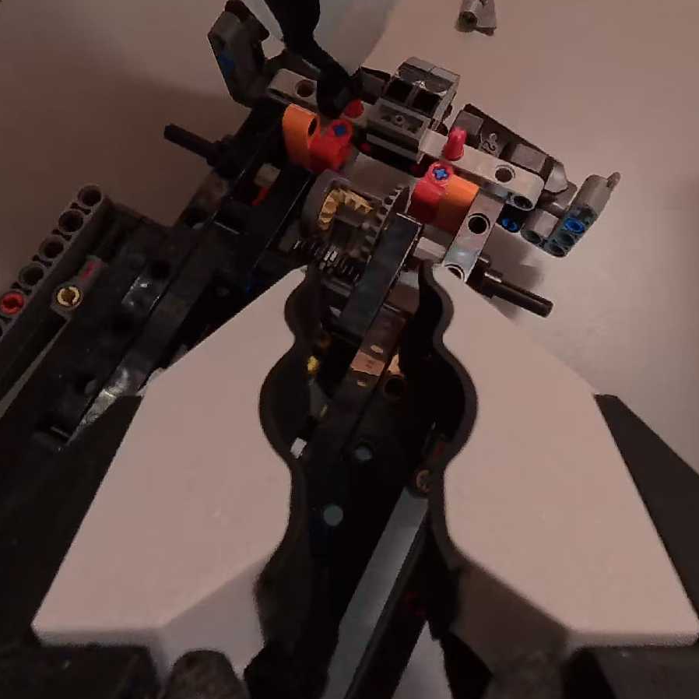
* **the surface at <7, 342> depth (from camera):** 15.1 centimeters.
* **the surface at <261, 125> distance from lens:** 17.2 centimeters.
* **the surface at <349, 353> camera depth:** 15.4 centimeters.
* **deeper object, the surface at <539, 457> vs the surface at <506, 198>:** The surface at <506, 198>.
